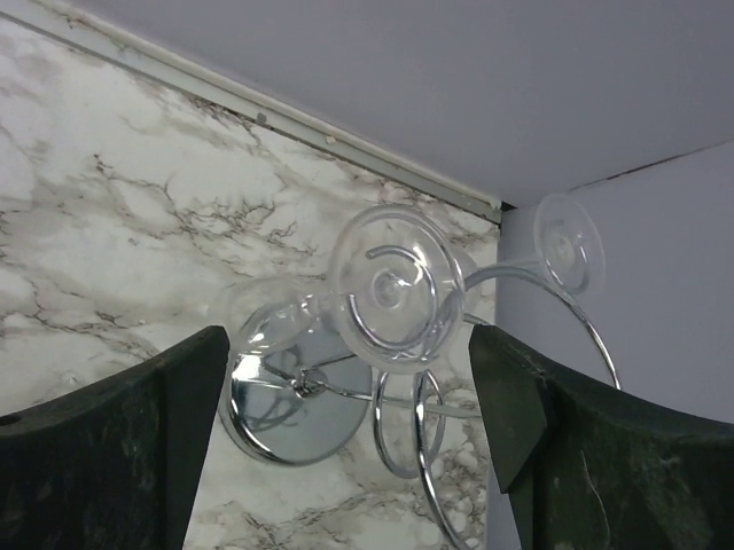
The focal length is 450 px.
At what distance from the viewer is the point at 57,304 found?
315 mm

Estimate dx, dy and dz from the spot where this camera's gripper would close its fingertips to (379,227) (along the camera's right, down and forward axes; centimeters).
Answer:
(1.1, -3.9, 3.7)

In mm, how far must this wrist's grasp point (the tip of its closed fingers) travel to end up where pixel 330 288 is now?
28

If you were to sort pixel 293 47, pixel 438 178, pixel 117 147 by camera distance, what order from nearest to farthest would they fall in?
pixel 117 147, pixel 293 47, pixel 438 178

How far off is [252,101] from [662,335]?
0.468 meters

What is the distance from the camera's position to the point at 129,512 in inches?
3.38

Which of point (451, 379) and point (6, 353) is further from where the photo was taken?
point (451, 379)

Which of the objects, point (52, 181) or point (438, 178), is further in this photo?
point (438, 178)

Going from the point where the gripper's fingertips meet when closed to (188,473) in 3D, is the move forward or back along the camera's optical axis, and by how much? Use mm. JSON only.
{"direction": "back", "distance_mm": 34}

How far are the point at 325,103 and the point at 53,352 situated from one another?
32.0cm

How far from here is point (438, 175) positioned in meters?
0.563

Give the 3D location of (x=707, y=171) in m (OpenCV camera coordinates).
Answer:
(0.344, -0.108, 0.454)

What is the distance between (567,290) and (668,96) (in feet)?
0.847

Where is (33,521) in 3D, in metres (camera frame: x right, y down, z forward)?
(-0.047, 0.035, 0.063)

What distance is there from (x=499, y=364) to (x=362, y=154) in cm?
41.1

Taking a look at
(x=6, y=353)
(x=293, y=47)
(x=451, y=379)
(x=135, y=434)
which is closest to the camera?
(x=135, y=434)

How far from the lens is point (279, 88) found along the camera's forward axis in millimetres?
435

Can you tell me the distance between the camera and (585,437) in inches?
2.92

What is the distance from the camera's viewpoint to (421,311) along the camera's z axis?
0.637 feet

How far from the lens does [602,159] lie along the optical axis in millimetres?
503

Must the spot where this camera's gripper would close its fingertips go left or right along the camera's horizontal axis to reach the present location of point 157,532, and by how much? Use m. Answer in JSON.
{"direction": "left", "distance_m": 0.040}

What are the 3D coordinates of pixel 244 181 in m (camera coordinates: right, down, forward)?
(-0.113, -0.087, 0.409)

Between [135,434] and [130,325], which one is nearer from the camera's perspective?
[135,434]

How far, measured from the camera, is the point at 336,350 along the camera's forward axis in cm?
41.8

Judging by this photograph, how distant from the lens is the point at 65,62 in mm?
339

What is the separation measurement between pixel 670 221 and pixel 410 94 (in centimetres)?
30.6

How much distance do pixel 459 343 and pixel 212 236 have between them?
0.307 m
